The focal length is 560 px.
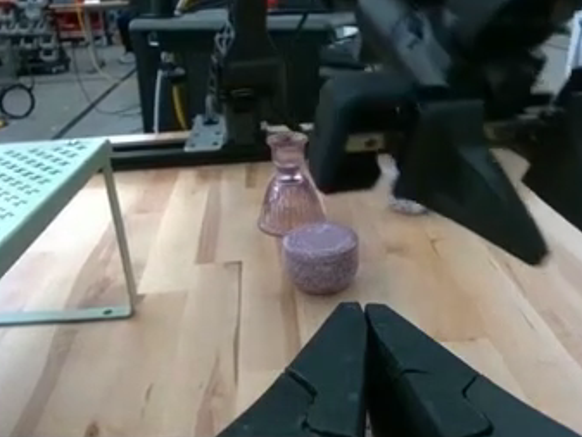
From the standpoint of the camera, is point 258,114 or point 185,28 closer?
point 258,114

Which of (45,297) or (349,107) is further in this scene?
(45,297)

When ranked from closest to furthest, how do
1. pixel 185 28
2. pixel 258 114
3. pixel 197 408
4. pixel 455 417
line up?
pixel 455 417 → pixel 197 408 → pixel 258 114 → pixel 185 28

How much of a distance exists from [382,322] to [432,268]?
1.297ft

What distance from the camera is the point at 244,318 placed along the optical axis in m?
0.414

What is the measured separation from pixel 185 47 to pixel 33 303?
792mm

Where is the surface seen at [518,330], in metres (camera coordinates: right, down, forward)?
(0.162, 0.080, 0.388)

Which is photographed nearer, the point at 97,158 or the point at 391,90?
the point at 391,90

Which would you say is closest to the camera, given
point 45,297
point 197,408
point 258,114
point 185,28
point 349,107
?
point 349,107

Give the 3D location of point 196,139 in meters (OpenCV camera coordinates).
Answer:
(-0.129, -0.109, 0.777)

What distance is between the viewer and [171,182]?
67.9cm

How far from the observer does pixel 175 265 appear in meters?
0.489

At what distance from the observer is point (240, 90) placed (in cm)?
72.1

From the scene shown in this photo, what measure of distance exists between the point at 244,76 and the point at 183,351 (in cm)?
42.0

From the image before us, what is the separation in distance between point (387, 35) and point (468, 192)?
117mm

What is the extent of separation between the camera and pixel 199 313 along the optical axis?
0.421m

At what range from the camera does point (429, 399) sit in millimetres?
67

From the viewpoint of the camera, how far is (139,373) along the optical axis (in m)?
0.363

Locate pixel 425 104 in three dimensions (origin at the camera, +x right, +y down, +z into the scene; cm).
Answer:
(6.1, -5.1, 25.0)

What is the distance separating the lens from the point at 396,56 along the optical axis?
1.023ft

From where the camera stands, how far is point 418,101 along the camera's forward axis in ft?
0.834

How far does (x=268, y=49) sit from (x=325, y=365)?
0.650 meters

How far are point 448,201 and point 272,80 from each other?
489mm
